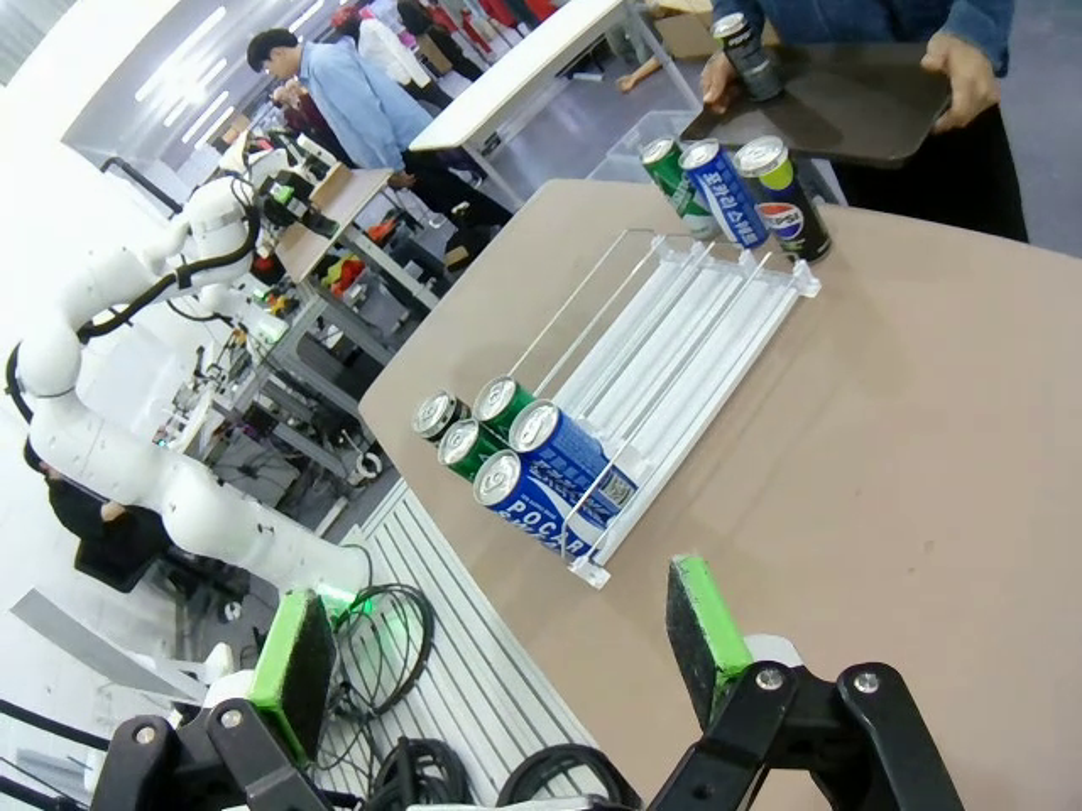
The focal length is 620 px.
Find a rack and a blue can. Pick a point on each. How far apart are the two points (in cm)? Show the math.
Rack: at (651, 362), depth ≈ 67.4 cm
Blue can: at (562, 455), depth ≈ 51.3 cm
Offset in the image plane ≈ 14.0 cm
Depth offset = 67.4 - 51.3 = 16.1 cm
Total distance = √(offset in the image plane² + depth offset²) = √(14.0² + 16.1²) = 21.3 cm
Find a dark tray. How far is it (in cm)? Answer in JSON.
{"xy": [857, 102], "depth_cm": 61.6}
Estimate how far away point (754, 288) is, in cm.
63.5
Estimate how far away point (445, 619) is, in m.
0.89
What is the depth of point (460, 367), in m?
0.96
